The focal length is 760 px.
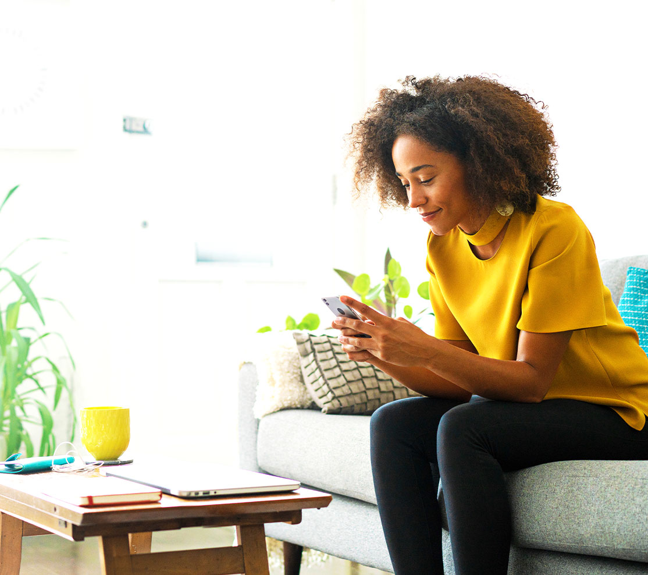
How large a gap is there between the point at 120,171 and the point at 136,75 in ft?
1.39

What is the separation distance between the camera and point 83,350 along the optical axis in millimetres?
3193

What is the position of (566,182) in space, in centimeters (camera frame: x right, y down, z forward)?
(78, -34, 245)

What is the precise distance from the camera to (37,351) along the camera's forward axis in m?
3.15

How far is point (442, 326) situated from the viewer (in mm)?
1599

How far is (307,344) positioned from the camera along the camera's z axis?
2.17 m

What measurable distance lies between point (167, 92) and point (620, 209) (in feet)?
6.56

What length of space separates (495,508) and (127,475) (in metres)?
0.59

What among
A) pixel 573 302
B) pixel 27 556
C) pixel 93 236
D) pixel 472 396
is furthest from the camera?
pixel 93 236

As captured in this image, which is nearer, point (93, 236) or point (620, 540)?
point (620, 540)

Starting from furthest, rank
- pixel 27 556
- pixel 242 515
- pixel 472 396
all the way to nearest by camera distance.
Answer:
pixel 27 556
pixel 472 396
pixel 242 515

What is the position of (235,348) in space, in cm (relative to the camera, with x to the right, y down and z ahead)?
(-40, 28, 346)

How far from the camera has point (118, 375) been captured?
321 cm

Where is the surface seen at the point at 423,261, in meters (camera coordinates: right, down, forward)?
(0.42, -0.11, 3.21)

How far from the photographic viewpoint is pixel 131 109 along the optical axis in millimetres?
3281

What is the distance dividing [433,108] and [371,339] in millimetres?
467

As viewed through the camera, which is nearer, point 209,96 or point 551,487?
point 551,487

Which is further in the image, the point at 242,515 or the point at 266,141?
the point at 266,141

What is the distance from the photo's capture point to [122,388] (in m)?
3.21

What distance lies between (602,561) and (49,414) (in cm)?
211

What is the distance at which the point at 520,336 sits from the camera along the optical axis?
1314 mm

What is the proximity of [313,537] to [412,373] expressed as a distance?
0.66m

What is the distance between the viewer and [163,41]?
3.34m
